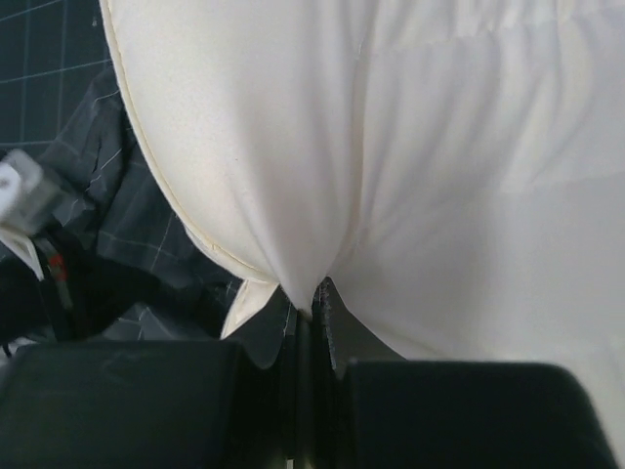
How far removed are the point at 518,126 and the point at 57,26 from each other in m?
0.68

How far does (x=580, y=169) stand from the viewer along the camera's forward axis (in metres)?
0.20

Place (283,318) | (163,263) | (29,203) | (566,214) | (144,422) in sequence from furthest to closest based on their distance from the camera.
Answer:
1. (163,263)
2. (29,203)
3. (566,214)
4. (283,318)
5. (144,422)

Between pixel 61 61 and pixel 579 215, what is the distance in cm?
69.1

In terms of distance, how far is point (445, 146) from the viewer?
202 mm

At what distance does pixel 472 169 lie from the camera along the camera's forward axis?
20.5 cm

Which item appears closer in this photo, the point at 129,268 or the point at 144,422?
the point at 144,422

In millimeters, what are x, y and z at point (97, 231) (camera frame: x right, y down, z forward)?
(-293, -4, 513)

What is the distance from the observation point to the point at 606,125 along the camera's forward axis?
0.652 ft

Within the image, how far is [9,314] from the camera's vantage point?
257mm

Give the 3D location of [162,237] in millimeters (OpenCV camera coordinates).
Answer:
(-186, 5, 469)

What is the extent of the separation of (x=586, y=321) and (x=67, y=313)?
33.6cm

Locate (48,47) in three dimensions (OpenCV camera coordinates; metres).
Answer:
(-0.414, -0.291, 0.590)

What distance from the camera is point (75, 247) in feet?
0.93

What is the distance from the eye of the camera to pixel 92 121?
1.753 ft

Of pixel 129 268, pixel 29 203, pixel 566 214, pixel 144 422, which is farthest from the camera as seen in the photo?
pixel 129 268

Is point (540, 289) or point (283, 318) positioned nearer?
point (283, 318)

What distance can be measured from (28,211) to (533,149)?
300mm

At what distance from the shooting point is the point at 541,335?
20.3 cm

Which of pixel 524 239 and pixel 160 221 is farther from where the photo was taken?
pixel 160 221

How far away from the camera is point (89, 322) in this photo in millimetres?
308

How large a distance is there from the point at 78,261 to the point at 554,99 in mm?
329

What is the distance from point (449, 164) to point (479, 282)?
0.07 metres
